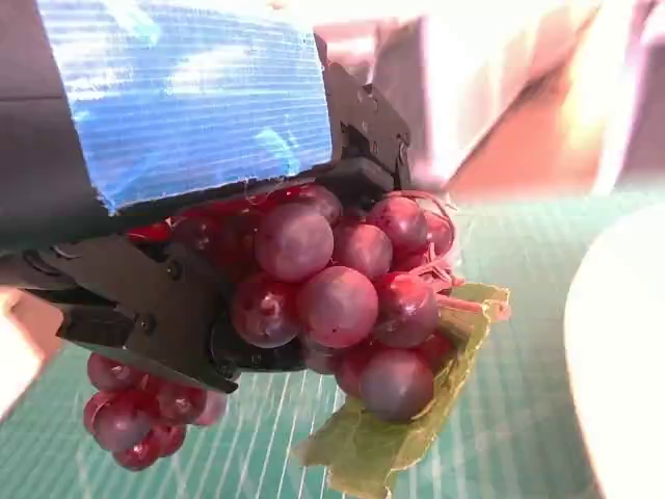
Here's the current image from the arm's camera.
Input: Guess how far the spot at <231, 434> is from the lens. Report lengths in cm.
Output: 21.3 centimetres
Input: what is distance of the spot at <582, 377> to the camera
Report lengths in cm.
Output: 13.1 centimetres
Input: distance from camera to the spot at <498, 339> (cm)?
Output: 23.2 centimetres
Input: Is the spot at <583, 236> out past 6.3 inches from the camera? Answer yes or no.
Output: yes
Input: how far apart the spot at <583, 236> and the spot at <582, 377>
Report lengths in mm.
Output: 195 millimetres
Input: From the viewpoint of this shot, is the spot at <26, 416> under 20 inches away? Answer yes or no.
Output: yes
